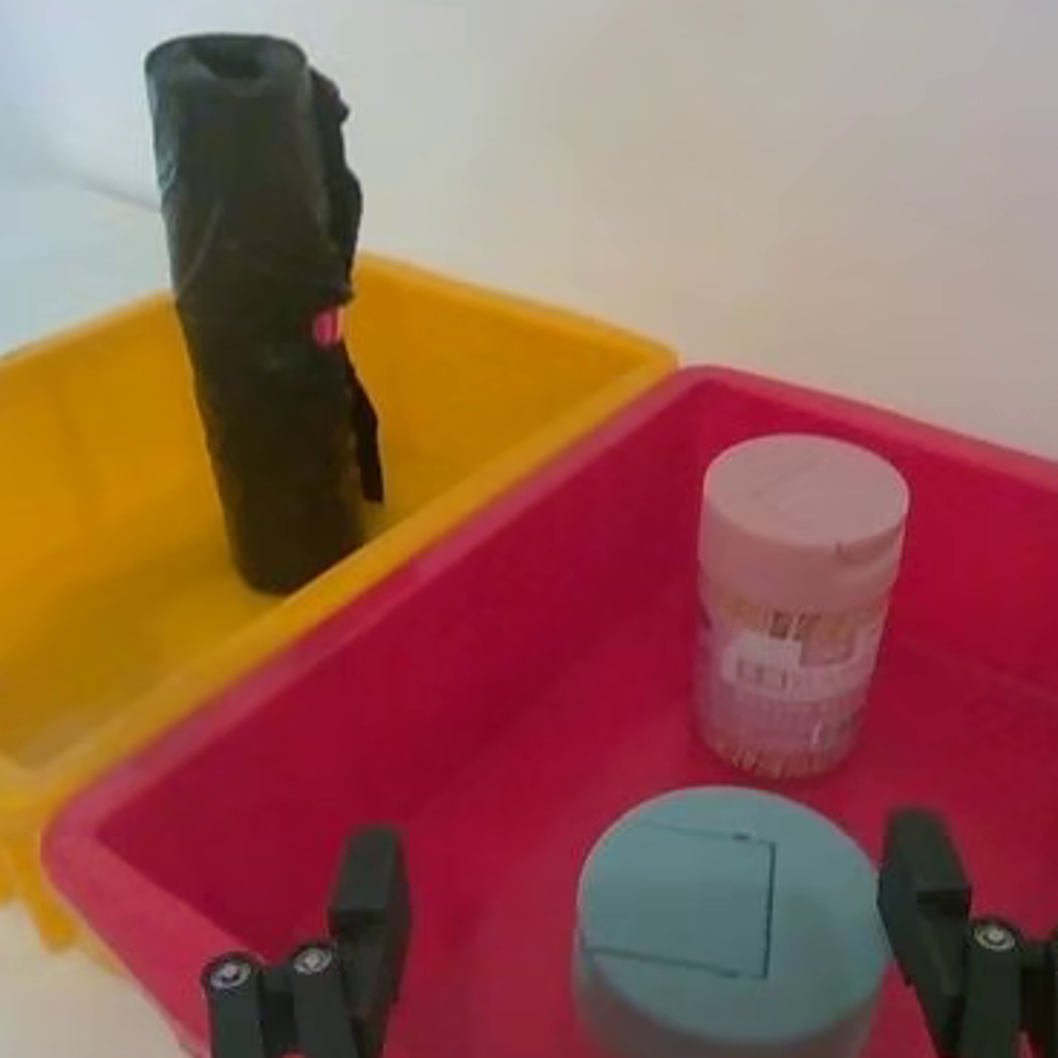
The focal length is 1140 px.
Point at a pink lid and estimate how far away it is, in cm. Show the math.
Location: (802, 511)
Edges: (704, 514), (900, 531)
Size in pixels = sqrt((900 - 704)^2 + (531 - 514)^2) = 197 px
Real size ≈ 4.5 cm
Distance from the camera = focal length * real size / size in pixels = 1140 * 4.5 / 197 = 26.0 cm
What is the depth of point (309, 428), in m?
0.338
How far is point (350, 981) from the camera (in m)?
0.150
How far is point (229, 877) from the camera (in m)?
0.243
